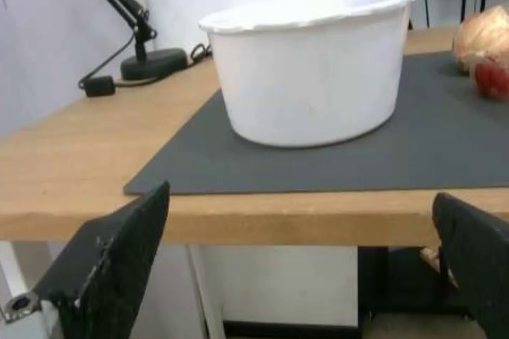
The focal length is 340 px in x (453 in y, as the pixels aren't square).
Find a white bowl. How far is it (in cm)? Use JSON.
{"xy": [312, 73], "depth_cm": 29.7}
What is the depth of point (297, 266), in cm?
110.9
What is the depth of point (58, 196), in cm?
34.4
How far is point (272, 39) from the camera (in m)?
0.288
